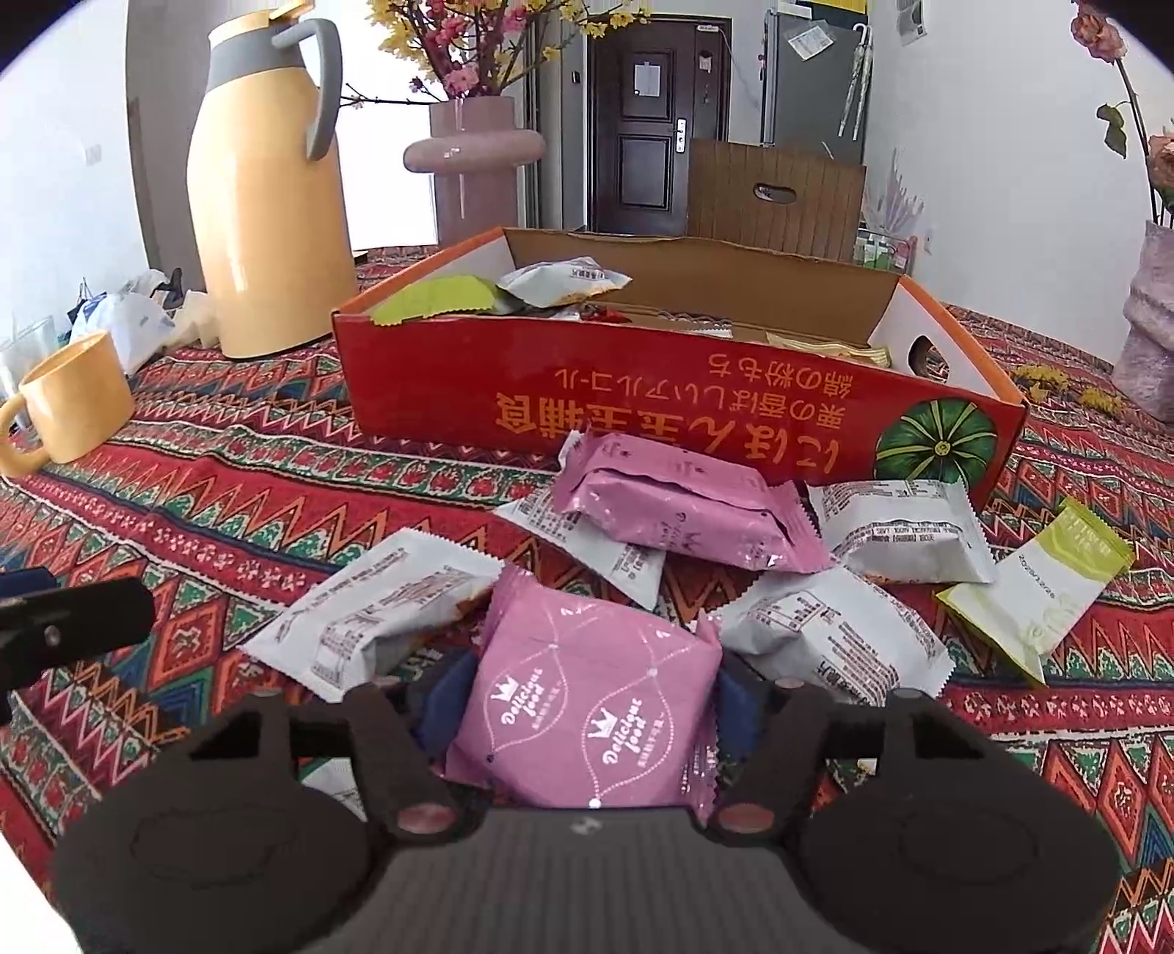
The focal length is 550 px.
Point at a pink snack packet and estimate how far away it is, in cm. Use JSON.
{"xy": [646, 492], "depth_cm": 17.3}
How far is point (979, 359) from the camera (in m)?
0.216
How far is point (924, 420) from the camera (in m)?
0.190
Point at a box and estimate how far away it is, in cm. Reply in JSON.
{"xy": [467, 382], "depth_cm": 23.6}
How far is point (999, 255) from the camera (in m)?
0.969
